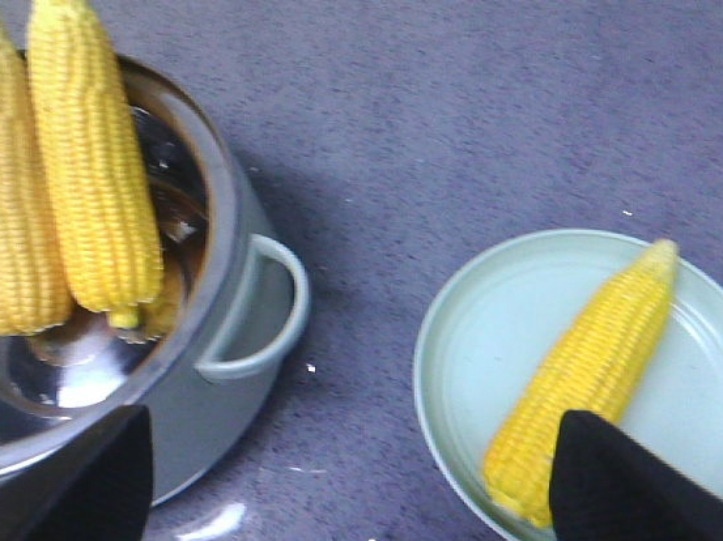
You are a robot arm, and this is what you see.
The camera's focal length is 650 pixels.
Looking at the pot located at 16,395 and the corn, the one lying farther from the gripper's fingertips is the pot.
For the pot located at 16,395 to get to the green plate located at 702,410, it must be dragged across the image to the right.
